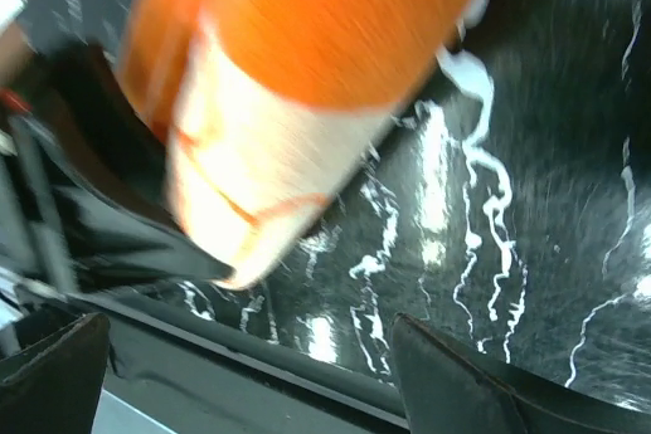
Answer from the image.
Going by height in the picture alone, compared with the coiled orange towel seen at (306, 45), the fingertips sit lower.
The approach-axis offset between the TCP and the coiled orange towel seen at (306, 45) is 74 mm.
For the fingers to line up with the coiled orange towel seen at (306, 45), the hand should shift 19 mm to the right.
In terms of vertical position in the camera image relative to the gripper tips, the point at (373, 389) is further down.
